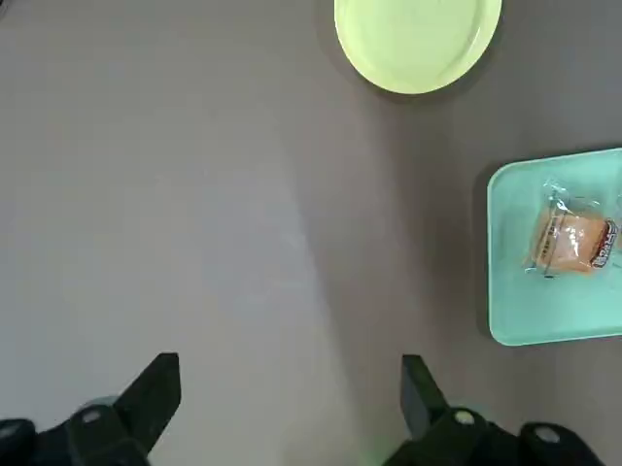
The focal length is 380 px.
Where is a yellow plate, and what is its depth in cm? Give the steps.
Position in the image: (409, 46)
Edges: (342, 47), (486, 47)
Size in the image = 486 - 342 = 144 px
Actual size ~ 16.6 cm
Distance from the camera = focal length * actual size / size in the image = 380 * 16.6 / 144 = 43.8 cm
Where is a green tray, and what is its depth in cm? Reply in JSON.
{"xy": [535, 308], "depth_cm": 53.3}
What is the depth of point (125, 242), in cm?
53.9
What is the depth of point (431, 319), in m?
0.548
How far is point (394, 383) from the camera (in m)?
0.583
